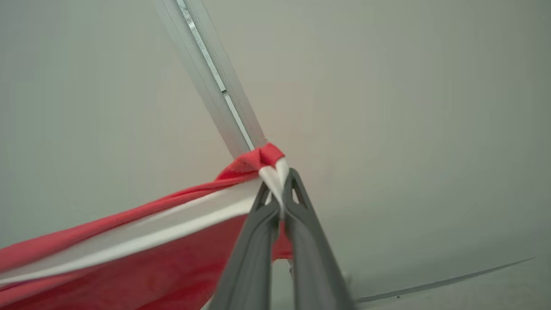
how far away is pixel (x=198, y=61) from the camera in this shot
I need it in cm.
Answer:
Close to 37.6 cm.
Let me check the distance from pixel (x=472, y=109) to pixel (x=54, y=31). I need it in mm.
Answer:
That's roughly 689 mm.
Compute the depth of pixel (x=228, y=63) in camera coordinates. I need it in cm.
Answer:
About 36.8 cm from the camera.
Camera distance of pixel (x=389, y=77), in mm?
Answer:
About 332 mm from the camera.
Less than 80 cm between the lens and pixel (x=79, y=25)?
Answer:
Yes
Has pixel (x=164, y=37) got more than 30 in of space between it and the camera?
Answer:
No
